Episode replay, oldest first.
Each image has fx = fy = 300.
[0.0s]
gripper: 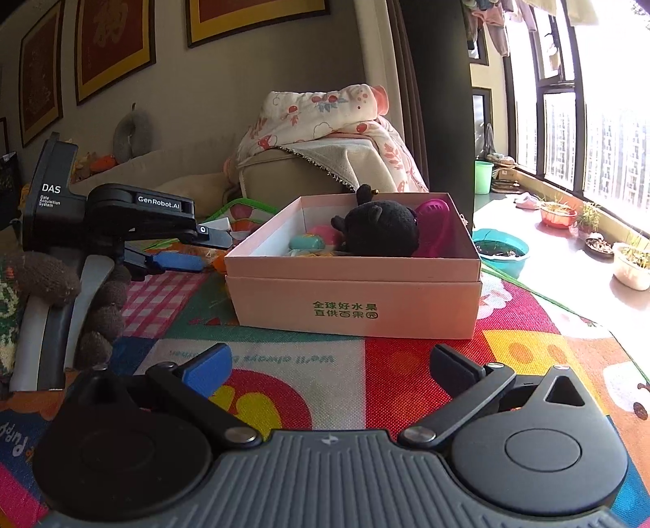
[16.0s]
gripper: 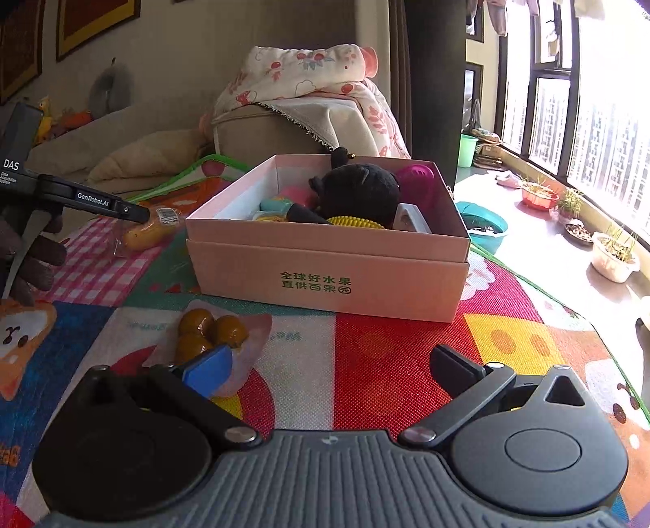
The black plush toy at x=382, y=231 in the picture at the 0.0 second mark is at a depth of 306 mm.
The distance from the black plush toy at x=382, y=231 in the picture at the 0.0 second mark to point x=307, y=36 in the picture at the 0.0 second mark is 1248 mm.
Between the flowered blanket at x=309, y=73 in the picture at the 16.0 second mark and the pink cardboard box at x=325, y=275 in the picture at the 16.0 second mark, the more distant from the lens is the flowered blanket.
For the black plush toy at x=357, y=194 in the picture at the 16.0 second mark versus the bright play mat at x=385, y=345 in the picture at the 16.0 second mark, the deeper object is the black plush toy.
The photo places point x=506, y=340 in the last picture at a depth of 188 mm.
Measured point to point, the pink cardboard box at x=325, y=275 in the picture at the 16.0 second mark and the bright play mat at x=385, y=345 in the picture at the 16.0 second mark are 61 mm apart.
